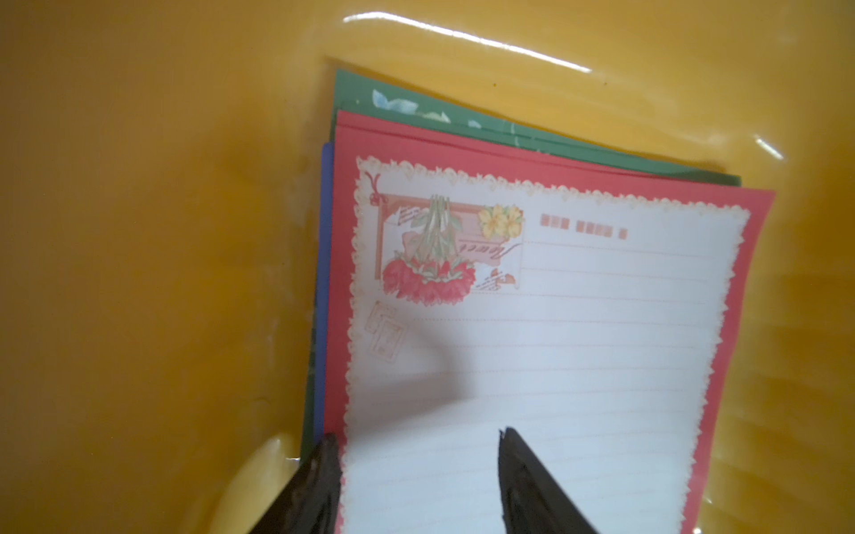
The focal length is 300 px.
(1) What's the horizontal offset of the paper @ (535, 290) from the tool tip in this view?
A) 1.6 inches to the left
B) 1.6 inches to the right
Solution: B)
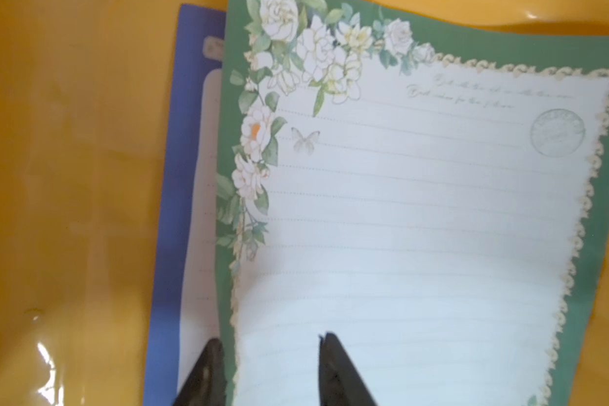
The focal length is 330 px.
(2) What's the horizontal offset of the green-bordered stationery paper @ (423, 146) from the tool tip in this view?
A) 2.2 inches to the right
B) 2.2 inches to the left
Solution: A)
